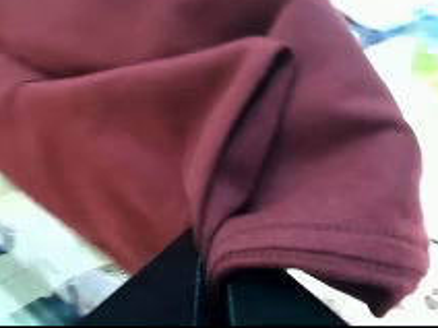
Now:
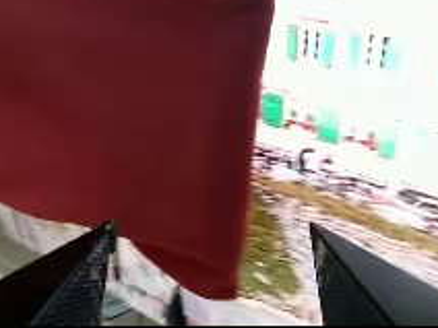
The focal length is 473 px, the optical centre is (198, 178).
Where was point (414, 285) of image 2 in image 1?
on the gripper
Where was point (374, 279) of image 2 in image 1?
on the gripper
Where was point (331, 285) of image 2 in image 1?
on the gripper
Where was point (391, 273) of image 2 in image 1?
on the gripper
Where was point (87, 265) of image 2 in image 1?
on the gripper
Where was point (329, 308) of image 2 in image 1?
on the gripper
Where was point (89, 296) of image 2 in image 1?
on the gripper
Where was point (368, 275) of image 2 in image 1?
on the gripper
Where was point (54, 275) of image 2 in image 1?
on the gripper
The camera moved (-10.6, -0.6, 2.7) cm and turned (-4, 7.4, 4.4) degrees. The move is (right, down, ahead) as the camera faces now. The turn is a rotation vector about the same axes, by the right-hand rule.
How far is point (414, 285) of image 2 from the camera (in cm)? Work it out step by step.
Match in image 1: it moves with the camera, so can't triangulate
Depth by eye ≈ 11.6 cm
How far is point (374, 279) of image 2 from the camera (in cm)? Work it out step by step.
Match in image 1: it moves with the camera, so can't triangulate
Depth by eye ≈ 12.1 cm
